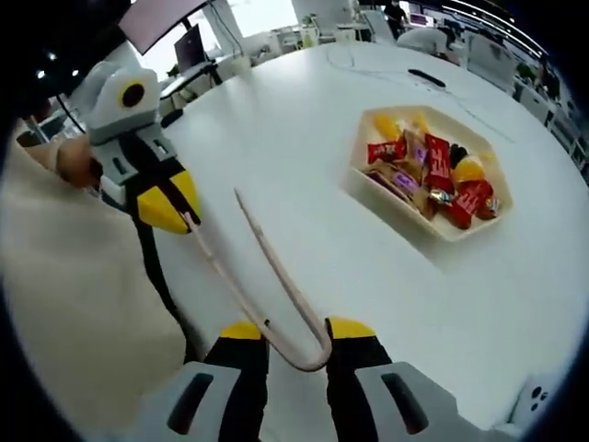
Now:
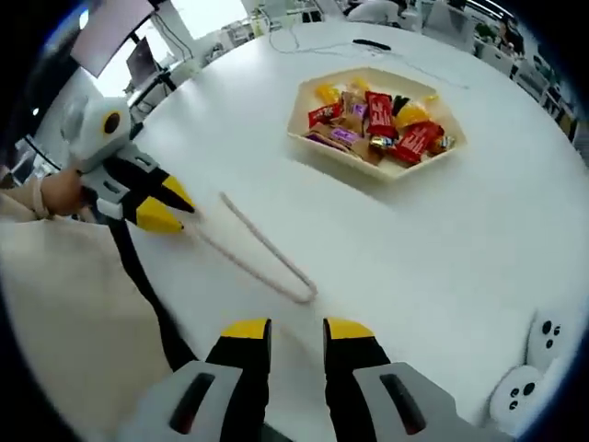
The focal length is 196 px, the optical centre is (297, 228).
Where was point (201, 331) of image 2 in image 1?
hidden
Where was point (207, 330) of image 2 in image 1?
hidden
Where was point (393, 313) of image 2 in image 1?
[414, 325]
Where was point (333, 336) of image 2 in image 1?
on the gripper
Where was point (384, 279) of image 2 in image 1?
[406, 296]
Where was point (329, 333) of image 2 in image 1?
on the gripper
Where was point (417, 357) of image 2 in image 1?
[437, 366]
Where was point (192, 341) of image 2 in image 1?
hidden
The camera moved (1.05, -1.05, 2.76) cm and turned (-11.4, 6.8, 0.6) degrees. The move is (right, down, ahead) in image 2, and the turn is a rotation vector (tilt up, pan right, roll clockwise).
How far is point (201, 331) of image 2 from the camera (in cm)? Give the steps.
In image 1: hidden, so can't triangulate
Depth ≈ 13.4 cm
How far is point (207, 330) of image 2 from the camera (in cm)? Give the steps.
In image 1: hidden, so can't triangulate
Depth ≈ 13.4 cm
